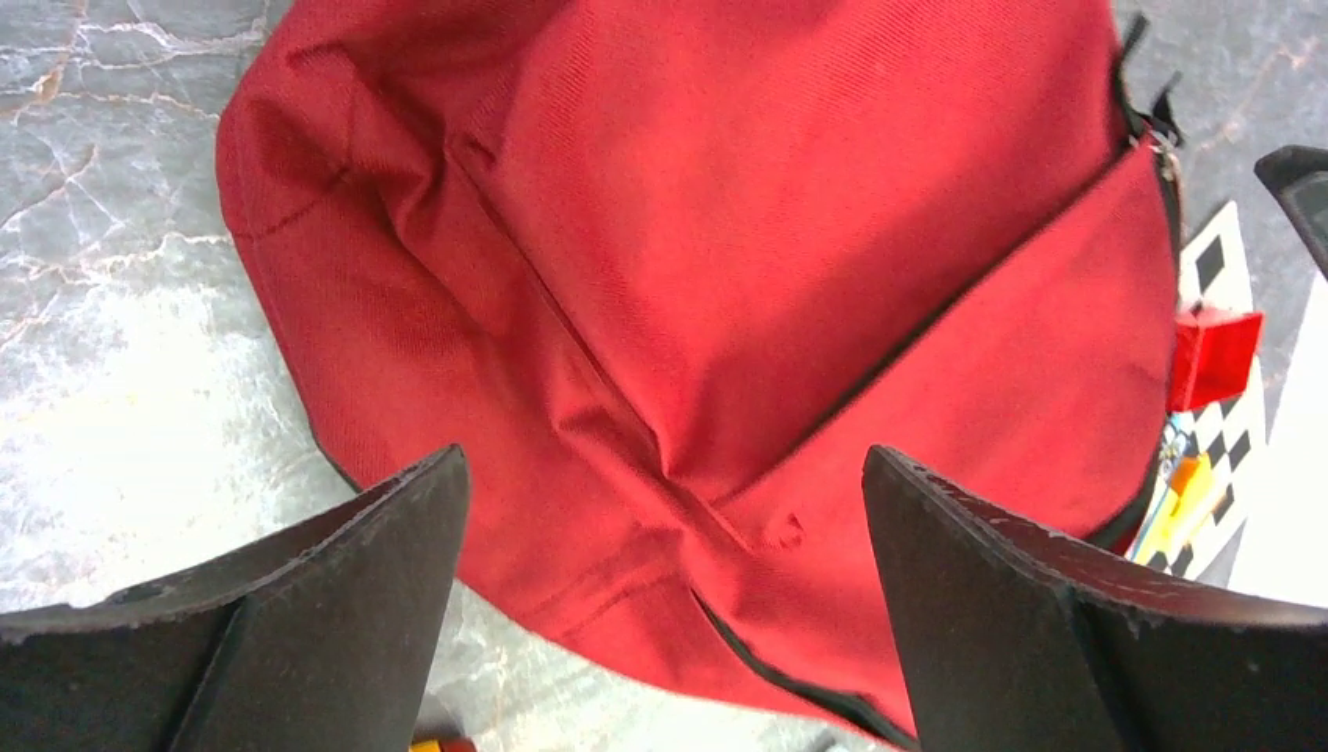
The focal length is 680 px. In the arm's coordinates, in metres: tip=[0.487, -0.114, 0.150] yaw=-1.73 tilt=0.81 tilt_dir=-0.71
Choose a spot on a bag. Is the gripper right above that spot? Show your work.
Bag: at (675, 246)
Going straight down, the gripper lands at: (566, 400)
Offset right in the image ~ 0.033 m
Offset up in the image ~ 0.045 m
Image right, in the arm's axes = (cos(yaw), sin(yaw)) = (cos(-1.73), sin(-1.73)) = (-0.159, -0.987)
Image up, in the arm's axes = (-sin(yaw), cos(yaw)) = (0.987, -0.159)
Move = offset right * image right + offset up * image up = 0.033 * (-0.159, -0.987) + 0.045 * (0.987, -0.159) = (0.039, -0.040) m
New position = tip + move = (0.487, -0.114) + (0.039, -0.040) = (0.526, -0.154) m
Distance to move = sqrt(0.039**2 + (-0.040)**2) = 0.056 m
Lined up (within 0.02 m)? 0.056 >= 0.02, so no
